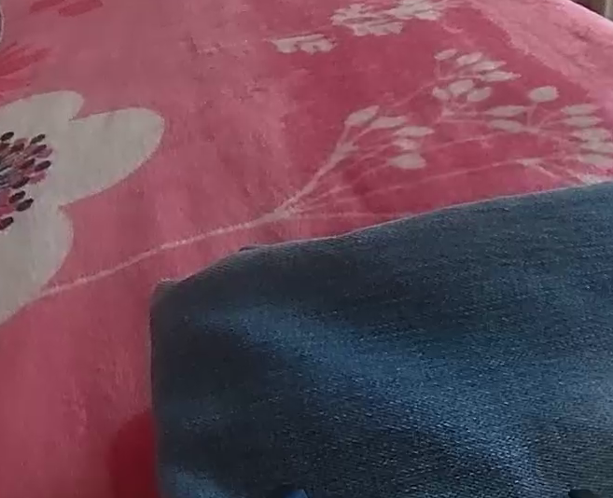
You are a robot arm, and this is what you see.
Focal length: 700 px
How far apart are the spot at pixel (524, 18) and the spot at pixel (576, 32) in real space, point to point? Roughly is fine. roughly 4 cm
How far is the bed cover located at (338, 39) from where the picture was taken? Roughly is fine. roughly 46 cm
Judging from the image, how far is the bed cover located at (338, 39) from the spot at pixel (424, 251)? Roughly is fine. roughly 30 cm
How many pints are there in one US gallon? Eight pints
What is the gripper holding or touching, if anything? No gripper can be seen in the photo, so nothing is visibly being held.
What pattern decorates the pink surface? It has a floral pattern with pale flowers and branching sprigs.
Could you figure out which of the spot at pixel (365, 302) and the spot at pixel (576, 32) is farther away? the spot at pixel (576, 32)
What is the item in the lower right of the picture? A piece of blue denim fabric
